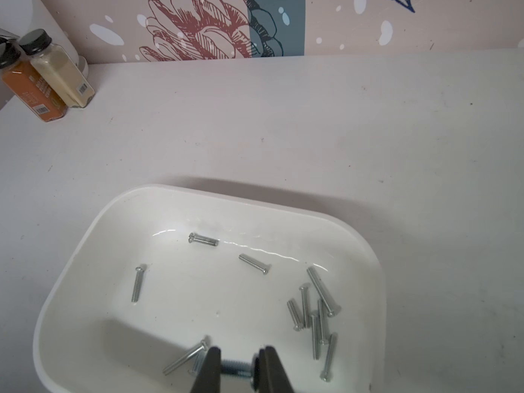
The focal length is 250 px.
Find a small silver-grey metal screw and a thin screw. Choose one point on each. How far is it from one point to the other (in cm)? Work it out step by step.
Small silver-grey metal screw: at (243, 257), depth ≈ 26.0 cm
Thin screw: at (194, 236), depth ≈ 28.1 cm
Offset across the image ≈ 5.8 cm
Depth offset = 28.1 - 26.0 = 2.1 cm
Total distance = √(offset across the image² + depth offset²) = √(5.8² + 2.1²) = 6.2 cm
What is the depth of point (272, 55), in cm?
44.3
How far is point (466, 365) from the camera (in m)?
0.192
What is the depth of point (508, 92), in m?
0.309
